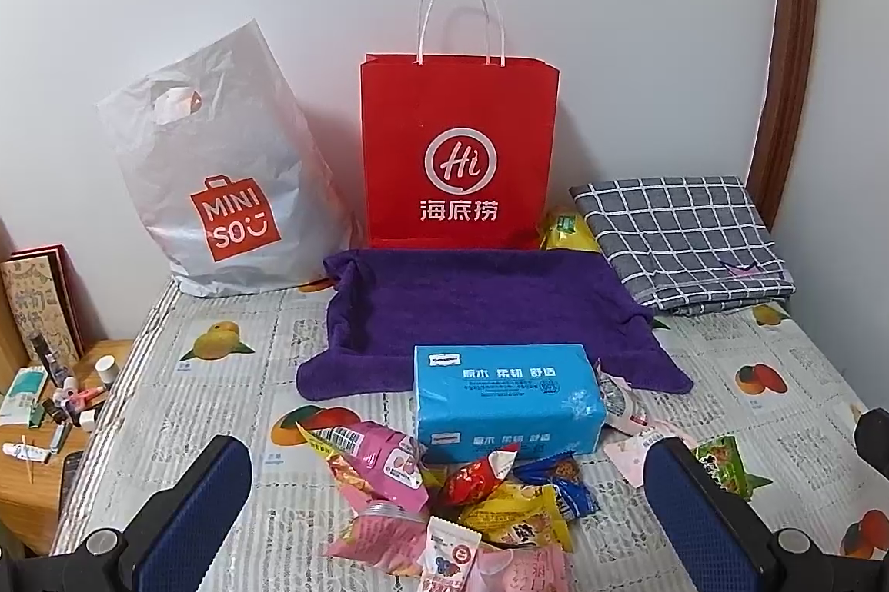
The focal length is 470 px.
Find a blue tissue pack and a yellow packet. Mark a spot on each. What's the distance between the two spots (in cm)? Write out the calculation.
Blue tissue pack: pixel (502, 406), depth ≈ 36.1 cm
Yellow packet: pixel (564, 228), depth ≈ 63.6 cm
Difference across the image ≈ 22.0 cm
Depth difference = 63.6 - 36.1 = 27.5 cm
Straight-line distance = sqrt(difference across the image^2 + depth difference^2) = sqrt(22.0^2 + 27.5^2) = 35.2 cm
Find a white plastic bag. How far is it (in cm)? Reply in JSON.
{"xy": [226, 187], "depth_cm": 47.2}
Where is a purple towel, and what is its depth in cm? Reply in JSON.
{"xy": [479, 310], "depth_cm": 55.3}
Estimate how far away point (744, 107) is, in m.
0.66
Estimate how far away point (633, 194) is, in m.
0.66
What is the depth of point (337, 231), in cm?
57.2
